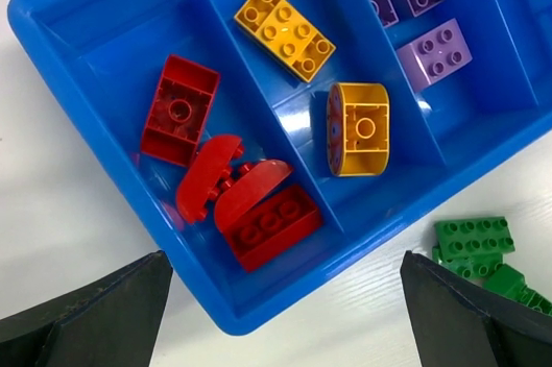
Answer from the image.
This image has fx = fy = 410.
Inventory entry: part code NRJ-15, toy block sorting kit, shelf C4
(1) How far does the purple bricks at pixel <434, 53> sit from the gripper fingertips (cm)?
Solution: 20.4 cm
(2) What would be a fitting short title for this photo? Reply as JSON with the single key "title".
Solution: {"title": "Toy Bricks Sorted by Color"}
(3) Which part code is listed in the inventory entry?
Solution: NRJ-15
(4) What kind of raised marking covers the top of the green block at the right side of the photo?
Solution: Rows of round studs
(5) Are the gripper and the red bricks at pixel <226, 191> aligned to within 4.1 cm? Yes or no?
Solution: No
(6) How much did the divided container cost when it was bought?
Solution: The photo can't tell us what the container cost.
(7) Approach-axis distance from fingertips to the red bricks at pixel <226, 191>, please. Give it in cm.
Solution: 9.5 cm
